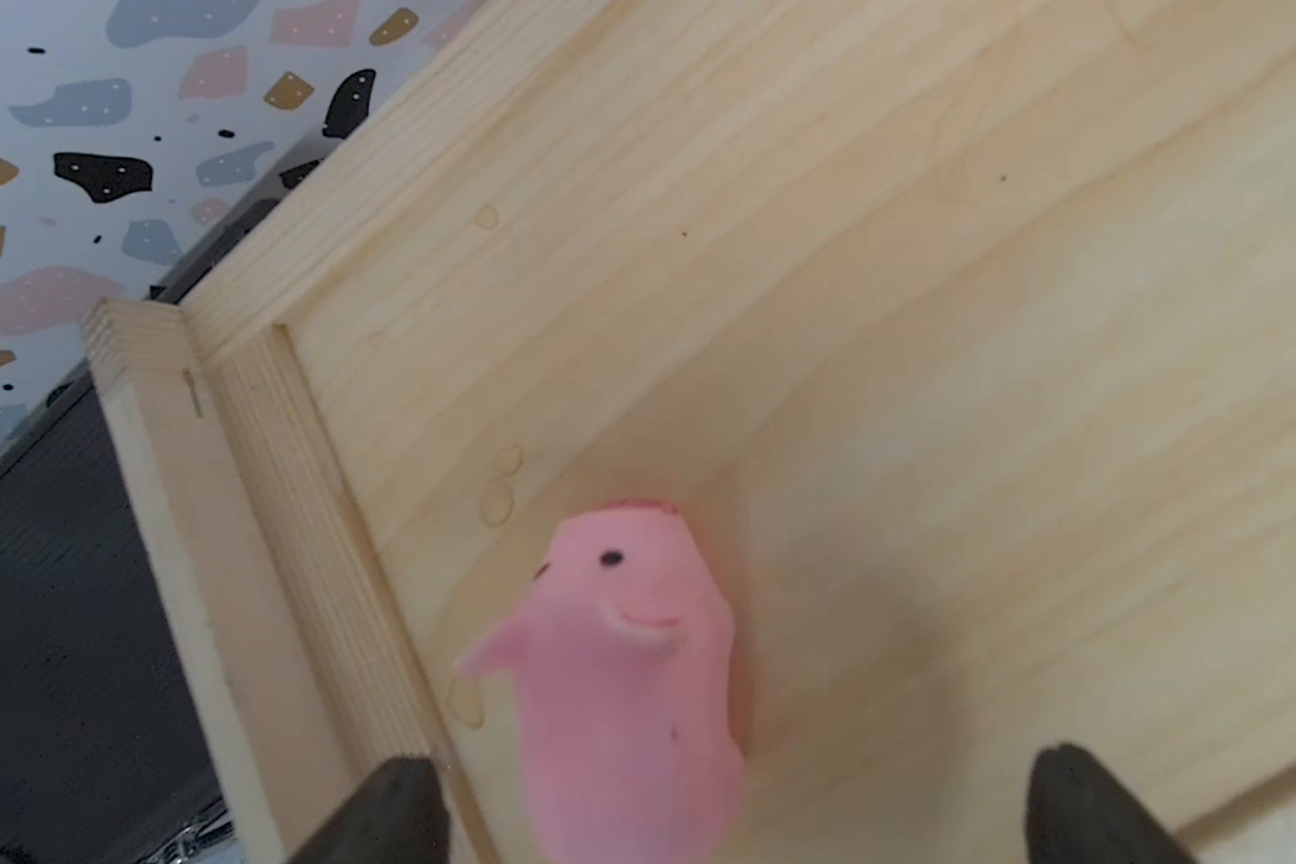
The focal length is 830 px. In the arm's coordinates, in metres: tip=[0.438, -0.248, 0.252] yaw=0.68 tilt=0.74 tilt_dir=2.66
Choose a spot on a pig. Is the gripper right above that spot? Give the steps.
Pig: pixel (633, 693)
Spot straight below the gripper: (804, 727)
Error right in the image ≈ -0.018 m
Error up in the image ≈ 0.007 m
Image right, in the arm's axes = (cos(yaw), sin(yaw)) = (cos(0.68), sin(0.68)) = (0.778, 0.629)
Image up, in the arm's axes = (-sin(yaw), cos(yaw)) = (-0.629, 0.778)
Move = error right * image right + error up * image up = -0.018 * (0.778, 0.629) + 0.007 * (-0.629, 0.778) = (-0.018, -0.006) m
Target = tip + move = (0.438, -0.248) + (-0.018, -0.006) = (0.420, -0.254) m
Distance to move = sqrt((-0.018)^2 + (-0.006)^2) = 0.019 m
Lined up (within 0.02 m)? 0.019 < 0.02, so yes
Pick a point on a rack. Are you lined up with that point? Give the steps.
Rack: pixel (1234, 192)
Spot straight below the gripper: (804, 727)
Error right in the image ≈ 0.062 m
Error up in the image ≈ 0.069 m
Image right, in the arm's axes = (cos(yaw), sin(yaw)) = (cos(0.68), sin(0.68)) = (0.778, 0.629)
Image up, in the arm's axes = (-sin(yaw), cos(yaw)) = (-0.629, 0.778)
Move = error right * image right + error up * image up = 0.062 * (0.778, 0.629) + 0.069 * (-0.629, 0.778) = (0.005, 0.093) m
Target = tip + move = (0.438, -0.248) + (0.005, 0.093) = (0.443, -0.155) m
Distance to move = sqrt(0.005^2 + 0.093^2) = 0.093 m
Lined up (within 0.02 m)? 0.093 >= 0.02, so no
